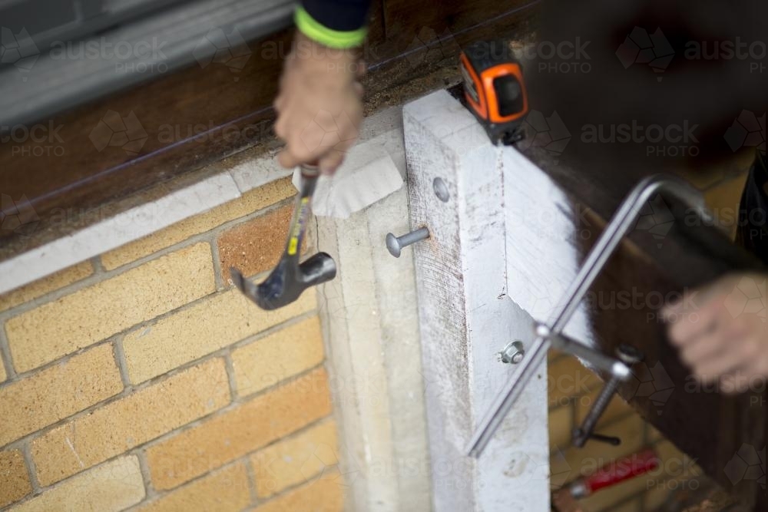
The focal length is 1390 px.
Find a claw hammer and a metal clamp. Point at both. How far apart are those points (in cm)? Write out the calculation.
Claw hammer: at (289, 263), depth ≈ 163.3 cm
Metal clamp: at (575, 298), depth ≈ 153.0 cm
Difference across the image ≈ 32.3 cm
Depth difference = 163.3 - 153.0 = 10.3 cm
Distance = sqrt(difference across the image^2 + depth difference^2) = sqrt(32.3^2 + 10.3^2) = 33.9 cm
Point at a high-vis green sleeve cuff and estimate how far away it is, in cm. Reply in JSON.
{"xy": [327, 32], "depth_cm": 145.9}
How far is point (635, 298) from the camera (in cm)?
153.6
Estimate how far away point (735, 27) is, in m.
1.80
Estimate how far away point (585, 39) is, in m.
1.86
